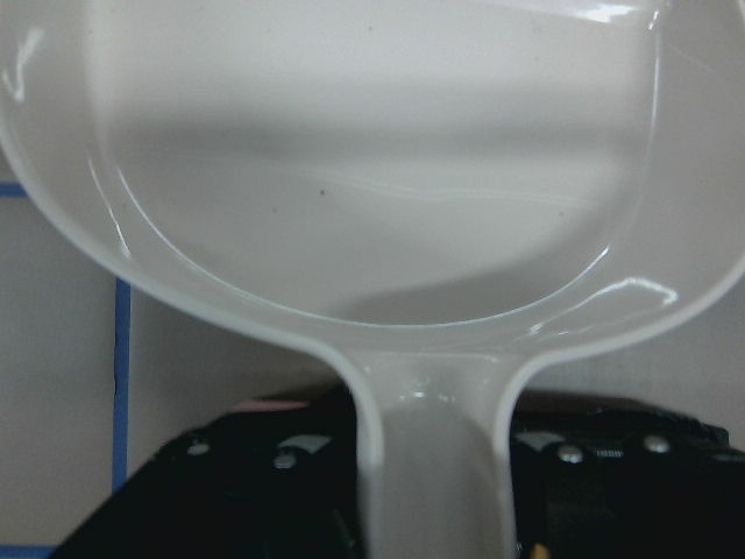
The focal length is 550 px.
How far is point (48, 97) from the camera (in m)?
0.15
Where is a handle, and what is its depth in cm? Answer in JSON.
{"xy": [433, 412], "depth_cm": 11.3}
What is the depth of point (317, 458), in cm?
10.2
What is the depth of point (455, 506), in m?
0.10
